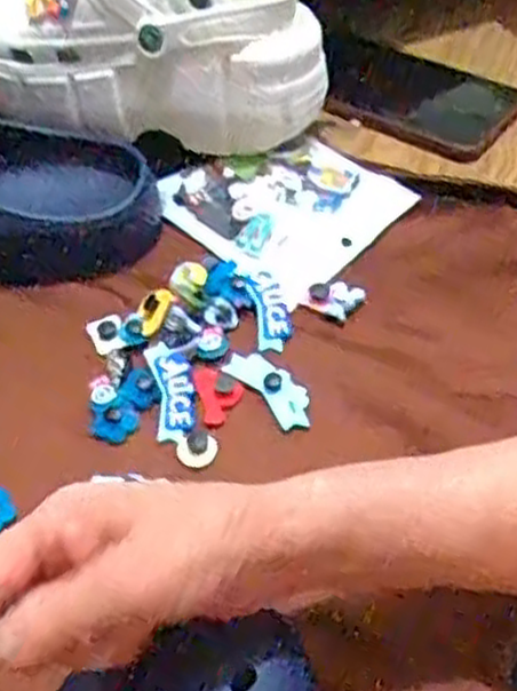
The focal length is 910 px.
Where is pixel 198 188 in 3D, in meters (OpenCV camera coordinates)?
(-0.038, -0.100, 0.599)

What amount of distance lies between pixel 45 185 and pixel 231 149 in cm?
12.0

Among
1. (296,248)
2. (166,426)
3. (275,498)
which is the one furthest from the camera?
(296,248)

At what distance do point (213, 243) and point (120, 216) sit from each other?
5.9cm

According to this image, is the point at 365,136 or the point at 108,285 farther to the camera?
the point at 365,136

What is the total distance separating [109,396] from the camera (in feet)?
1.65

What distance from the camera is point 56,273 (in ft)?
1.89

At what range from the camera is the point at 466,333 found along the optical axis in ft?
1.70

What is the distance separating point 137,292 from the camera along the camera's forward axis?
1.894 ft

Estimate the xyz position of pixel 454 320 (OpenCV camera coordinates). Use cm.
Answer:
(11.2, -1.4, 52.2)

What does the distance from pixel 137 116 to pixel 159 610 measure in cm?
38.5

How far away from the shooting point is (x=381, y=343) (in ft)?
1.70

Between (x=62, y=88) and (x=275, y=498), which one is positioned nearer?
(x=275, y=498)

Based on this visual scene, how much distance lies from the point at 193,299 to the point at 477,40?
1.009 ft

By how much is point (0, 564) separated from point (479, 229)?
366 mm

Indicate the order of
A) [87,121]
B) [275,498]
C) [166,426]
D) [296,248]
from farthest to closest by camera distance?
[87,121] > [296,248] > [166,426] > [275,498]

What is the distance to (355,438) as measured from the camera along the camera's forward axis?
1.579ft

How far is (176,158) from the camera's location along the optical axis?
612 millimetres

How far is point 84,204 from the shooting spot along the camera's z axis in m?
0.57

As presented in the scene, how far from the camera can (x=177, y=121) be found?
0.60 metres

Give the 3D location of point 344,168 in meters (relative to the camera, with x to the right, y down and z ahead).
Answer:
(0.055, -0.112, 0.593)

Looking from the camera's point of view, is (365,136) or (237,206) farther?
(365,136)

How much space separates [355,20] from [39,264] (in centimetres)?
29.6
